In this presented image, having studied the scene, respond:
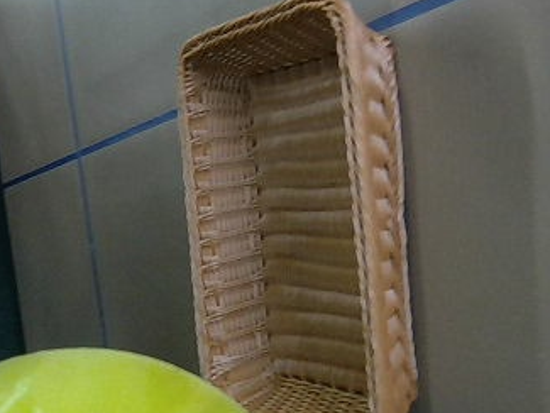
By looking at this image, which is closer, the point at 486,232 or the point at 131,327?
the point at 486,232

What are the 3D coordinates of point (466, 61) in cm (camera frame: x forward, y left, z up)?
(53.0, -12.6, 9.5)

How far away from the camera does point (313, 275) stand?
67.3 cm

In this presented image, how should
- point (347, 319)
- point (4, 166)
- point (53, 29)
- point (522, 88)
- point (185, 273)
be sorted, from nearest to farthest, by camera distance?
point (522, 88) → point (347, 319) → point (185, 273) → point (53, 29) → point (4, 166)

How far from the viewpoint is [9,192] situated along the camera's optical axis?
1416 millimetres

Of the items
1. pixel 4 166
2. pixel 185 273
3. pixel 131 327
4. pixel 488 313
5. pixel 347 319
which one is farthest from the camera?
pixel 4 166

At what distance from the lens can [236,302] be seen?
722 mm

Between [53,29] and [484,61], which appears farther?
[53,29]

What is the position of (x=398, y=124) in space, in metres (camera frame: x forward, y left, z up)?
(0.579, -0.090, 0.060)

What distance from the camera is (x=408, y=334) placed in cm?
58.2

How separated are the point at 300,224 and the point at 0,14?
90.4 cm

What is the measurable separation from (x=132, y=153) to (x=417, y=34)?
49.0 centimetres

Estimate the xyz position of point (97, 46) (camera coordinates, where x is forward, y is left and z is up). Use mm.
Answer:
(1020, 233, 209)

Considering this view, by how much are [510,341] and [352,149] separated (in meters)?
0.162

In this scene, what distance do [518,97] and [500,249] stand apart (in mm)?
98

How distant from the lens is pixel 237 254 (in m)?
0.723

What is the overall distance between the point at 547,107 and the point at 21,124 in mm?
1026

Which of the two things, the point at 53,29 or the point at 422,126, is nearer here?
the point at 422,126

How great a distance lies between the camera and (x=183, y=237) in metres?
0.878

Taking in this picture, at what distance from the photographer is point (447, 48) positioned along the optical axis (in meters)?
0.541

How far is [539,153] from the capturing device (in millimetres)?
490

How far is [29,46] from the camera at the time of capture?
4.074ft

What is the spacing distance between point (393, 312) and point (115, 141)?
21.59 inches
